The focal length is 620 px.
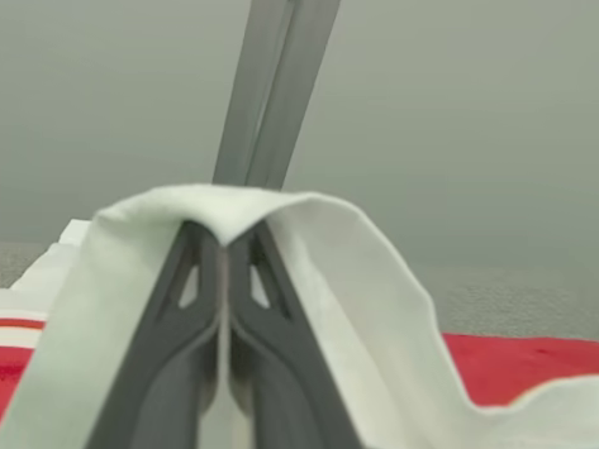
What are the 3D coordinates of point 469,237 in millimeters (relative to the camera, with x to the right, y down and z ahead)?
(191, 13, 742)

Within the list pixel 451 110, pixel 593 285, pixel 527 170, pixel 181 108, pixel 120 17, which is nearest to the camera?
pixel 593 285

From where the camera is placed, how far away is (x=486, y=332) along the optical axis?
1.075ft

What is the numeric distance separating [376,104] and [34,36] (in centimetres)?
32.1

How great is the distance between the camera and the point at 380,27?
564 millimetres

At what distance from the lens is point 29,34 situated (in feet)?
1.57

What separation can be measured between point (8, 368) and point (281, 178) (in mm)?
447

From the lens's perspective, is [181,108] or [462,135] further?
[462,135]

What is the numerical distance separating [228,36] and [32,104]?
0.18 meters

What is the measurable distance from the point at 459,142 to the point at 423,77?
9.0cm

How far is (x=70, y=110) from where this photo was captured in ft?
1.73

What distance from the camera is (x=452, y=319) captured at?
331 millimetres

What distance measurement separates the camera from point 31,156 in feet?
1.77

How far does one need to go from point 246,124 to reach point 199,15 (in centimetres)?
11.5

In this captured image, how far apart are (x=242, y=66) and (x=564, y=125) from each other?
1.153 ft

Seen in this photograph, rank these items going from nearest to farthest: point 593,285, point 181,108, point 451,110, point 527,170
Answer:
point 593,285, point 181,108, point 451,110, point 527,170

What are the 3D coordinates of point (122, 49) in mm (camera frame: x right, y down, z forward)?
(-151, -151, 510)

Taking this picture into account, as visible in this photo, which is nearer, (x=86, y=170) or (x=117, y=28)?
(x=117, y=28)

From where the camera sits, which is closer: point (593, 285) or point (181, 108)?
point (593, 285)

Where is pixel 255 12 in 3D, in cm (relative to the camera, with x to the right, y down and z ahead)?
(-3.7, -18.3, 52.4)

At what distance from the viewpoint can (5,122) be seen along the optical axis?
1.690 feet

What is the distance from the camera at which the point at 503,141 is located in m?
0.67

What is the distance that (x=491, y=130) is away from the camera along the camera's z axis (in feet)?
2.17
